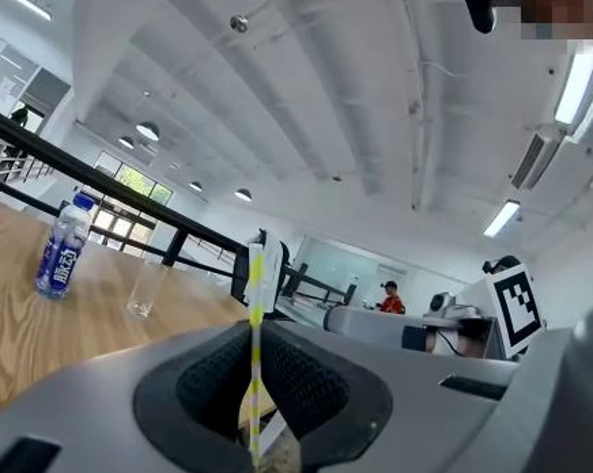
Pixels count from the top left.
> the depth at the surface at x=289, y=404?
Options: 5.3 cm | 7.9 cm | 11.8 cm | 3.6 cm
7.9 cm
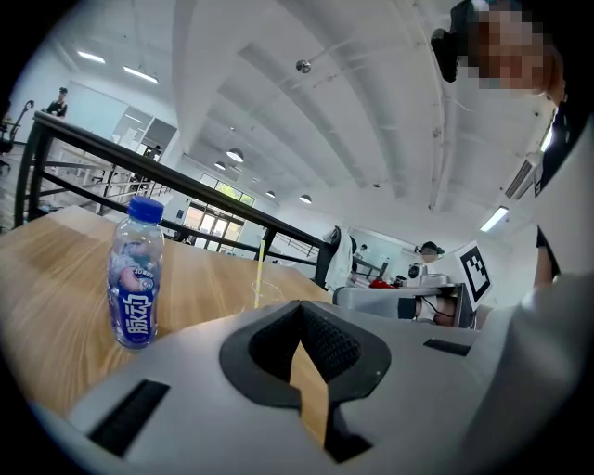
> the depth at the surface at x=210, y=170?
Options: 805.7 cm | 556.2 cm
556.2 cm
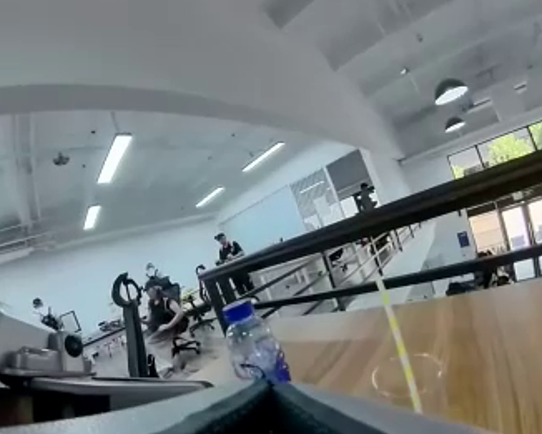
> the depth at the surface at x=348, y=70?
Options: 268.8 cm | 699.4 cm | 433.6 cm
433.6 cm
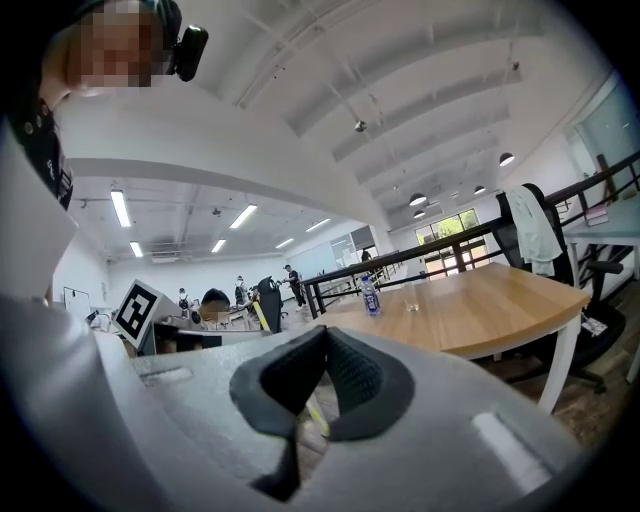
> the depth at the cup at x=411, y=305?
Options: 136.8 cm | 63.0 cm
63.0 cm
